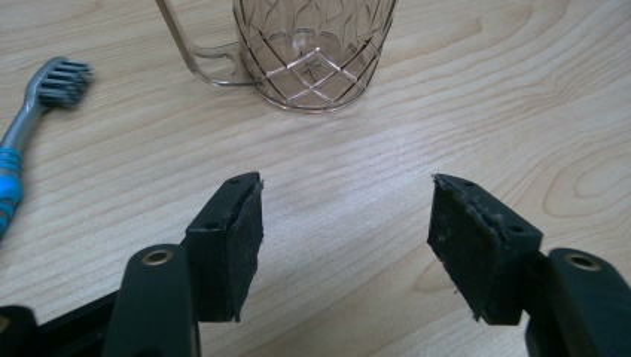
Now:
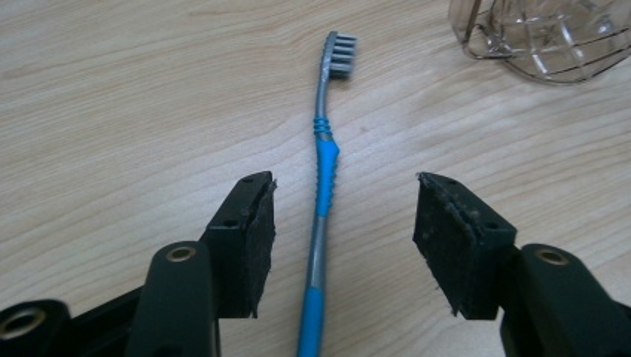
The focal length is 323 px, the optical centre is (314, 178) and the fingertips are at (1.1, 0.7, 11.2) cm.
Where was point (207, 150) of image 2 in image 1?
out of view
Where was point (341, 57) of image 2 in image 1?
[57, 82]
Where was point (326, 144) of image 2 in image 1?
[2, 180]
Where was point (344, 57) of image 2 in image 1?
[61, 82]
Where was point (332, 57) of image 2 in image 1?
[44, 81]
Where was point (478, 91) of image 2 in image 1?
[227, 119]
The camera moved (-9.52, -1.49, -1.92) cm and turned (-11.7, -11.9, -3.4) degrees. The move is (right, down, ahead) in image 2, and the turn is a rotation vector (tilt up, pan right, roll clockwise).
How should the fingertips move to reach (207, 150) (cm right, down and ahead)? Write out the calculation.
In image 1: out of view, so can't triangulate
Depth ≈ 16.9 cm
Right of the camera = (x - centre x) × depth / focal length = (207 - 314) × 16.9 / 323 = -5.6 cm
Down from the camera = (y - centre y) × depth / focal length = (150 - 178) × 16.9 / 323 = -1.5 cm
Offset = (right, down, depth) - fingertips = (-5.6, -1.5, 16.9) - (1.1, 0.7, 11.2) = (-6.7, -2.2, 5.7) cm
If I closed now, would that point be between the fingertips? no
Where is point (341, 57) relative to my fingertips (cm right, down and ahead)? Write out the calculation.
In image 1: (57, 82)
Lens distortion: small
Without the rotation = (57, 82) rotated by (11.7, 11.9, 3.4) degrees = (144, 10)
Parallax in x = 144 - 341 = -197 px
Pixels from centre = 144 - 314 = -170 px
Depth = (focal length × move right - pixels from centre × move ahead) / parallax = (323 × (-9.52) - (-170) × (-1.92)) / (-197) = (-3074.96 - 326.4) / (-197) = -3401.36 / (-197) = 17.3 cm
Right of the camera = (x - centre x) × depth / focal length = (341 - 314) × 17.3 / 323 = 1.4 cm
Down from the camera = (y - centre y) × depth / focal length = (57 - 178) × 17.3 / 323 = -6.5 cm
Offset = (right, down, depth) - fingertips = (1.4, -6.5, 17.3) - (1.1, 0.7, 11.2) = (0.3, -7.2, 6.1) cm
If I closed now, would that point be between the fingertips? no
